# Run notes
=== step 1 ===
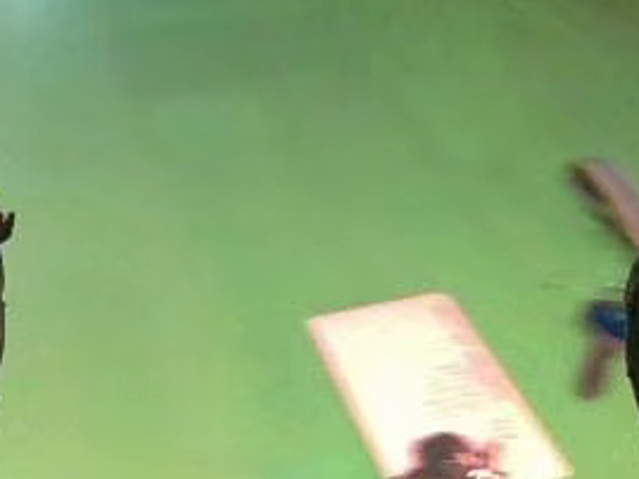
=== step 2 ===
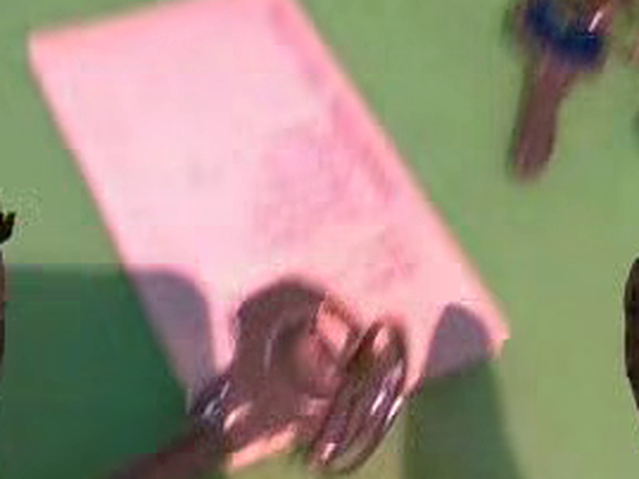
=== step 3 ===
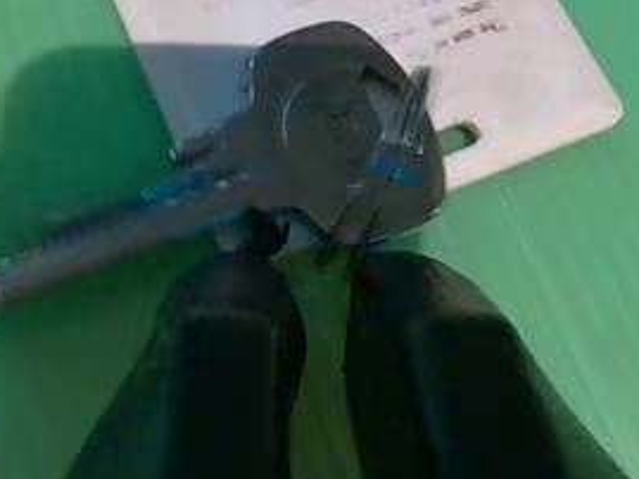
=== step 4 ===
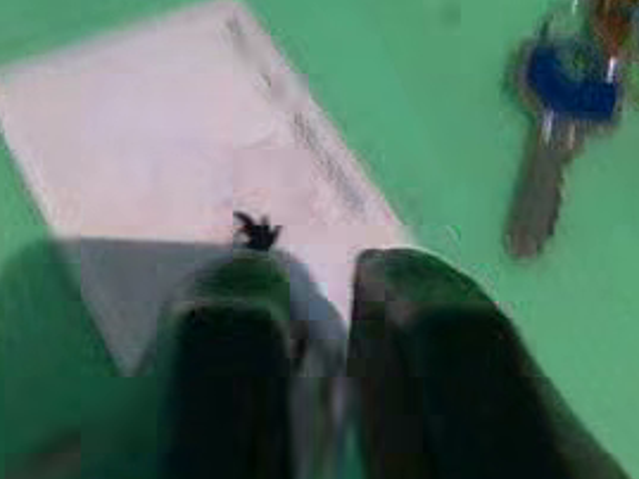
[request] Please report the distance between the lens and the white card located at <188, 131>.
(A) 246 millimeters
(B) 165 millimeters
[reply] (B)
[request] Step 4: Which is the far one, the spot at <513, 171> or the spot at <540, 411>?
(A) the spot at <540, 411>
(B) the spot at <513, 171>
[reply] (B)
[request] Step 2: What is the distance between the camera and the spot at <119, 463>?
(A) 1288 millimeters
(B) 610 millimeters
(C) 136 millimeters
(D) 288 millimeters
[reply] (C)
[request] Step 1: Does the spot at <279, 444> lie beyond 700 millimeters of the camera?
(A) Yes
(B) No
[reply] (B)
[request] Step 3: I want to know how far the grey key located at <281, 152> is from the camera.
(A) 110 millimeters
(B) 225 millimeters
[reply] (A)
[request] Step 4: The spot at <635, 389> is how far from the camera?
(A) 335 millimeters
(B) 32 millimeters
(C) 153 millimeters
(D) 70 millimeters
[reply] (C)
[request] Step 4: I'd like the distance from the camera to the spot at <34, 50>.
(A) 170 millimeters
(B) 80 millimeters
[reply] (A)
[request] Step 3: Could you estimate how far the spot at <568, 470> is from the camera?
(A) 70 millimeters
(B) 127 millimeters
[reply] (A)
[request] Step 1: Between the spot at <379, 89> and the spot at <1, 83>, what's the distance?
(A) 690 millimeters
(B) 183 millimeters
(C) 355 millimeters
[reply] (B)
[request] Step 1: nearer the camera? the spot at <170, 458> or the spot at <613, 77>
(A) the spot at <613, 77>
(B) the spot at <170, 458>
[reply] (B)
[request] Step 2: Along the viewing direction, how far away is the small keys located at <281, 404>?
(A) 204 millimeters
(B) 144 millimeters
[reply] (B)
